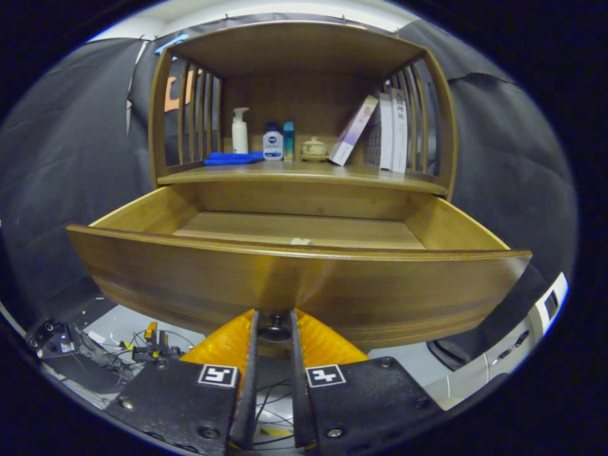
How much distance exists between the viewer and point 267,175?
306mm

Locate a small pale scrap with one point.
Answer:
(300, 242)

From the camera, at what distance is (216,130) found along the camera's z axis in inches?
21.79

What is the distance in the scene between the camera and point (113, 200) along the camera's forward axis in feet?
2.406

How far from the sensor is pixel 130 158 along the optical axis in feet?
2.676

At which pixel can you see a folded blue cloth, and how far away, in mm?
[232,158], 482 mm

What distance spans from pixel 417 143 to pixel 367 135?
18.3 cm

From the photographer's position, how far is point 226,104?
52.8 centimetres

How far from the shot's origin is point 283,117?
0.558 meters

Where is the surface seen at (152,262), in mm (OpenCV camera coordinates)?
(-121, 32, 129)

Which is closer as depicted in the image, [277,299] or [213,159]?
[277,299]

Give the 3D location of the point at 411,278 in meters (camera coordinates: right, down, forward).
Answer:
(0.080, 0.042, 0.130)

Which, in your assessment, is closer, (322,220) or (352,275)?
(352,275)

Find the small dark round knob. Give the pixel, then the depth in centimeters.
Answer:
(275,330), 12.3 centimeters

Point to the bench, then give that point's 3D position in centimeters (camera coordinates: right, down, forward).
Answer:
(303, 173), at (0.0, -9.7, 30.9)

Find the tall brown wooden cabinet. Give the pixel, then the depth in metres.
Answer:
(303, 95), 0.519 metres

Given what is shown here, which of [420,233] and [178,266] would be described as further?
[420,233]

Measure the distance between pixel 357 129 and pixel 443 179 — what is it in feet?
0.842

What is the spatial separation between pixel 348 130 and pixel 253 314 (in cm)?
50.7

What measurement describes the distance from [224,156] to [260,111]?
0.776ft

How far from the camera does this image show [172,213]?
0.341 metres

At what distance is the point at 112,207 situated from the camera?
733 millimetres

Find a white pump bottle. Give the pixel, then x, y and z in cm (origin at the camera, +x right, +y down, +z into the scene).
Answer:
(240, 131), at (-17.6, -32.6, 51.2)
